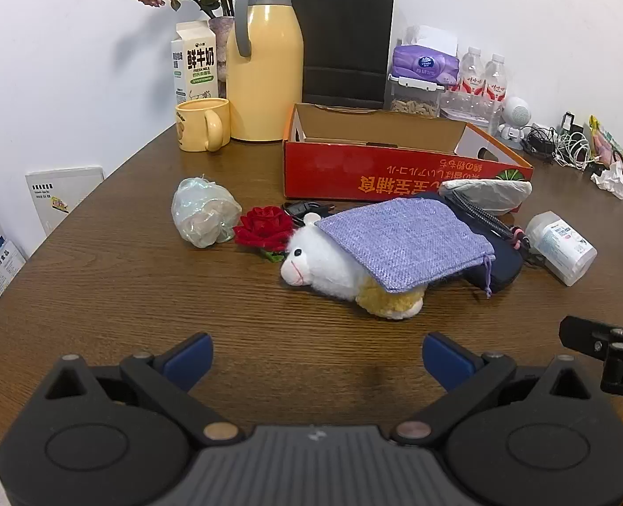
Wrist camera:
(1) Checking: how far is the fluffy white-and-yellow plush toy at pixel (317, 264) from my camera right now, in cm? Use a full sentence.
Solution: The z-distance from the camera to the fluffy white-and-yellow plush toy at pixel (317, 264) is 24.6 centimeters.
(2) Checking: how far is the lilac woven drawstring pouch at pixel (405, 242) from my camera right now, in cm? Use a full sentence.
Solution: The z-distance from the camera to the lilac woven drawstring pouch at pixel (405, 242) is 22.8 centimeters.
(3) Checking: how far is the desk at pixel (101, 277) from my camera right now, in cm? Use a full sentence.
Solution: The z-distance from the camera to the desk at pixel (101, 277) is 27.1 centimeters.
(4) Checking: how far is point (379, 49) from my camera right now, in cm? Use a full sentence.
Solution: The z-distance from the camera to point (379, 49) is 56.1 centimeters.
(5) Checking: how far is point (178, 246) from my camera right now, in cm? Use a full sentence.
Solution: The z-distance from the camera to point (178, 246) is 31.3 centimeters.
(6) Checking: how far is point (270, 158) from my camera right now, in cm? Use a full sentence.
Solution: The z-distance from the camera to point (270, 158) is 49.8 centimeters.
